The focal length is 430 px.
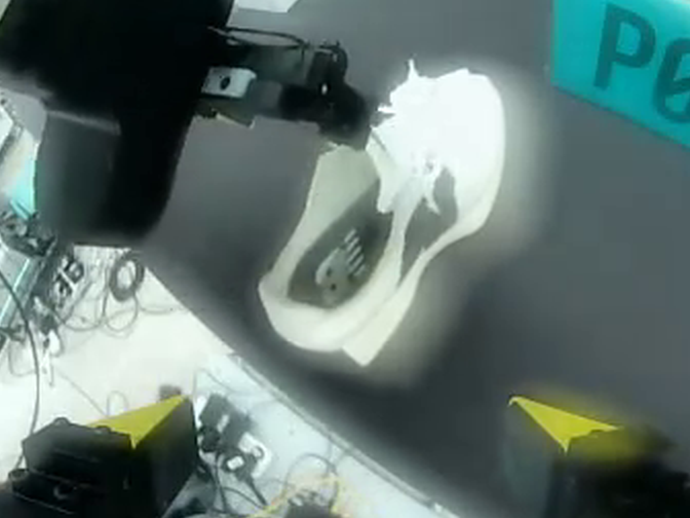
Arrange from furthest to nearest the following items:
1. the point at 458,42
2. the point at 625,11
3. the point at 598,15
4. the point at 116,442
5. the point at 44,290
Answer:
the point at 44,290
the point at 458,42
the point at 598,15
the point at 625,11
the point at 116,442

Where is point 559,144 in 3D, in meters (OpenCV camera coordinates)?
(0.202, -0.107, 0.365)

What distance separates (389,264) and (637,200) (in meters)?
0.239

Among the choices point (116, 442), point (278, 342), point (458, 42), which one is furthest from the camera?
point (458, 42)

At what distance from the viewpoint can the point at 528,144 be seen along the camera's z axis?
0.375 m

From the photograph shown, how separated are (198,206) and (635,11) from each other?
1.590 ft

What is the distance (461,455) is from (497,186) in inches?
9.26

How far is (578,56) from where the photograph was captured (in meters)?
0.326

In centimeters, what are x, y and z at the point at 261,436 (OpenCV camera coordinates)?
(-21.5, 45.6, 103.7)

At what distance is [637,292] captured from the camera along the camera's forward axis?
302 millimetres

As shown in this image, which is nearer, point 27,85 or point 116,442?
point 116,442

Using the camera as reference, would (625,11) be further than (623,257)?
No

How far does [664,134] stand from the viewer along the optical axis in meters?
0.325

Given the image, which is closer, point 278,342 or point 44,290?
point 278,342

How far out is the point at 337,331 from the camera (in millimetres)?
309

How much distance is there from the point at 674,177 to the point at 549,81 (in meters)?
0.163

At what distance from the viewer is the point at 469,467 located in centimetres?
30.8

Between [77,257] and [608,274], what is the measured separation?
1961 mm

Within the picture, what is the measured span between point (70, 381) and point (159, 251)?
1449mm

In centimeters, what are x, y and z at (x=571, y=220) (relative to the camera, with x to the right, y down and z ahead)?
(19.7, -3.2, 34.0)

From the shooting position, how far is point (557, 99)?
1.243 ft

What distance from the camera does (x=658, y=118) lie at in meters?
0.315

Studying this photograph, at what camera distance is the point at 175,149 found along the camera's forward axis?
0.141m
